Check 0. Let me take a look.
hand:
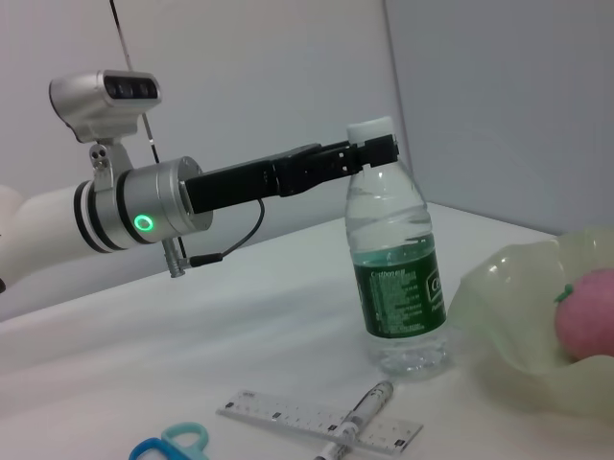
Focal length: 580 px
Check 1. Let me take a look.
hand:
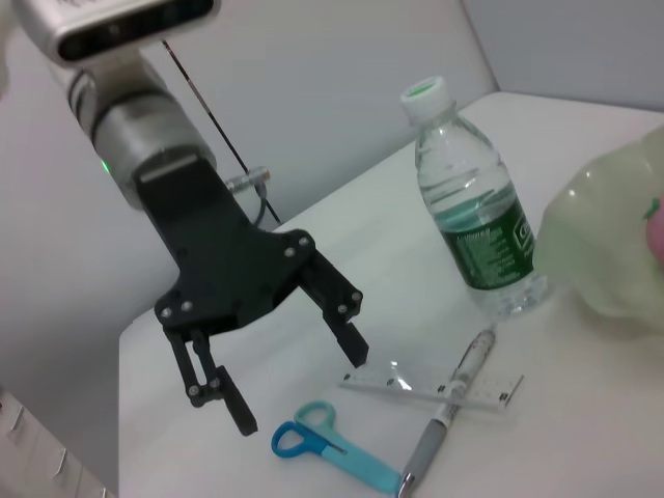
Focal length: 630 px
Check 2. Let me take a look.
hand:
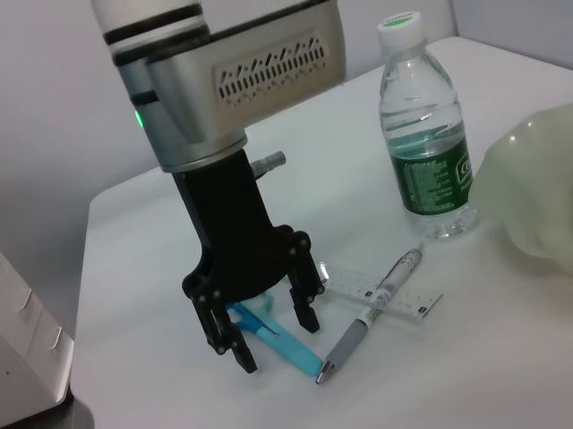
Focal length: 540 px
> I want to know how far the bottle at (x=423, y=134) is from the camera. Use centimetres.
40.1
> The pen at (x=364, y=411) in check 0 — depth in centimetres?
37.7
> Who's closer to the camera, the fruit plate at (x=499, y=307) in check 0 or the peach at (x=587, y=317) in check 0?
peach
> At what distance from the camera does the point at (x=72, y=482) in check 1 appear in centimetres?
128.8
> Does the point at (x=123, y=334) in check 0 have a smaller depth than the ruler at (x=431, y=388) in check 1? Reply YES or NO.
NO
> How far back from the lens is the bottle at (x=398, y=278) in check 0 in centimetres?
39.7
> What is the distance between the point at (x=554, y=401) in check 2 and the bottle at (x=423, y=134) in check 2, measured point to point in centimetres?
19.6
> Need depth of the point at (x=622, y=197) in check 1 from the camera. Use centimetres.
45.9
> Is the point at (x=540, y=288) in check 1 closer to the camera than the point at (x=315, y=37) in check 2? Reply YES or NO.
NO
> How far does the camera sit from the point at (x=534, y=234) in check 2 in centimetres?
39.9
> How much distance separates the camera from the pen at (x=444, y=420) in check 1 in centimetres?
39.5
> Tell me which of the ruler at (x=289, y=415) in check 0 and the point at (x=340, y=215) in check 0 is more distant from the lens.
point at (x=340, y=215) in check 0
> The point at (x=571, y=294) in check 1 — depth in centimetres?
45.1
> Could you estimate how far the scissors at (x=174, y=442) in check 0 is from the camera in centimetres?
39.0
